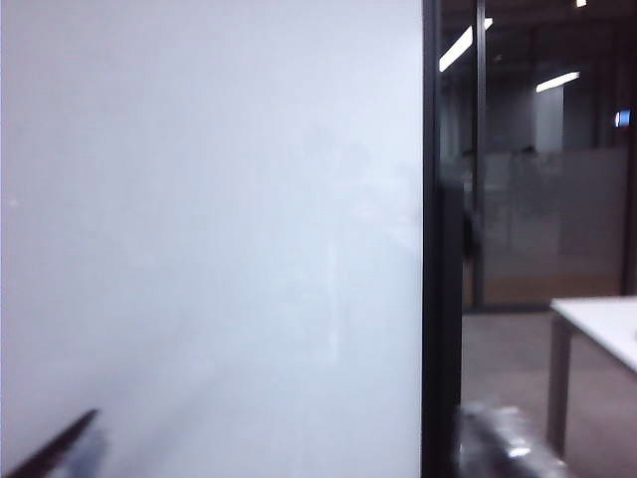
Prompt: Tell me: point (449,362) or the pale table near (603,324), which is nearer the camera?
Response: point (449,362)

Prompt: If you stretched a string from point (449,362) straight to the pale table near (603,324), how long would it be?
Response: 0.88 m

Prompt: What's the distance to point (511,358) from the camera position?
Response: 2.68 m

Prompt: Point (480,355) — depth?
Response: 2.74 m

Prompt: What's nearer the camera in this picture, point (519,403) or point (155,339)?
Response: point (155,339)

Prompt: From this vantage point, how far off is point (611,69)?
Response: 3.21 m

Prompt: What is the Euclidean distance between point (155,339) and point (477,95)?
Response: 3.22 m

